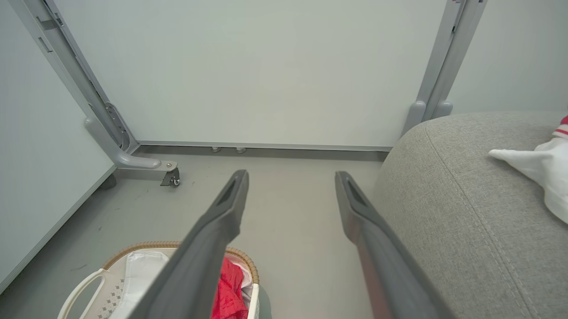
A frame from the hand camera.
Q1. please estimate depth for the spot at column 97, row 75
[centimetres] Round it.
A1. about 65 cm

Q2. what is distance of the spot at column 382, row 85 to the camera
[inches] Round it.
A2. about 22 in

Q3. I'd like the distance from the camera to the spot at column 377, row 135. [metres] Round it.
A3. about 0.67 m

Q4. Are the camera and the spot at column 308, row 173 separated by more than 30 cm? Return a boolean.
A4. true

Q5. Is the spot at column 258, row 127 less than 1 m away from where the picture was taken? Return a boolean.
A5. true

